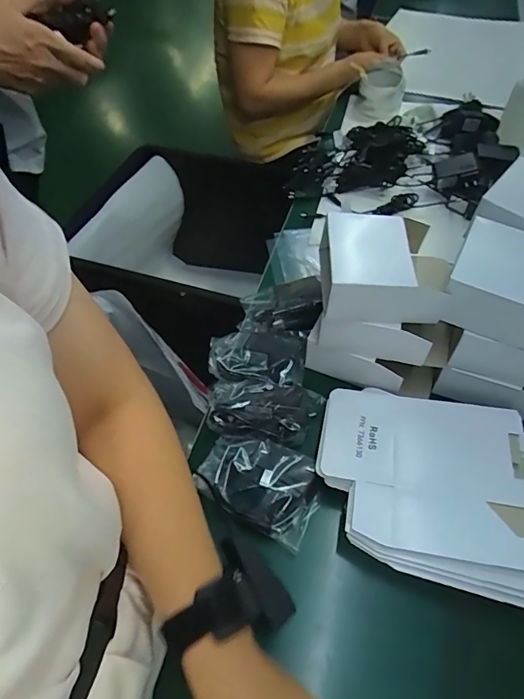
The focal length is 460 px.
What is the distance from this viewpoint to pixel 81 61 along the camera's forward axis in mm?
523

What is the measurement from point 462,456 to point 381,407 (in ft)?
0.299

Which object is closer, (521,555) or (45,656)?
(45,656)

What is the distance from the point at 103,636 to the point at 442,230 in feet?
2.414

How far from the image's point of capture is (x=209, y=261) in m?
1.250

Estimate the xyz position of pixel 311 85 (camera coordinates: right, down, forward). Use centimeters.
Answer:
(11.0, -58.5, 101.9)

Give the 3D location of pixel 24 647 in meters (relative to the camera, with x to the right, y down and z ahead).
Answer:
(-0.101, 0.127, 0.195)

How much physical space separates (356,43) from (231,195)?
18.85 inches

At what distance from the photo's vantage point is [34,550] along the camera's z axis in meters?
0.178

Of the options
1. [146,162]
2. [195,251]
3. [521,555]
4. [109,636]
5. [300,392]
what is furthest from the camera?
[195,251]

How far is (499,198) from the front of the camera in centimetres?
48.8

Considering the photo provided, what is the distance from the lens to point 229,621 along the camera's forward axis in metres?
0.295

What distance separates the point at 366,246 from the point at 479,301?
11.7 centimetres

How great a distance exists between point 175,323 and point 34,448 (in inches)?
33.70

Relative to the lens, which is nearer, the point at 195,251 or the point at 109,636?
the point at 109,636

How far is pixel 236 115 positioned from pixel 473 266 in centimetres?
75.8

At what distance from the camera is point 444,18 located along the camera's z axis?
1266 millimetres

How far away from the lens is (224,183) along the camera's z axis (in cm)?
104.2

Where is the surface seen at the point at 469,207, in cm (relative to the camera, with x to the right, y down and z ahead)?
(32.4, -22.2, 71.6)

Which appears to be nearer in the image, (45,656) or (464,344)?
(45,656)

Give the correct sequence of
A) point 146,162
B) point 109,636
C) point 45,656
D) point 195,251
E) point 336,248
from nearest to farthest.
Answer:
point 45,656
point 109,636
point 336,248
point 146,162
point 195,251

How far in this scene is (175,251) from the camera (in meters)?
1.267

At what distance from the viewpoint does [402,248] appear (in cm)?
45.2
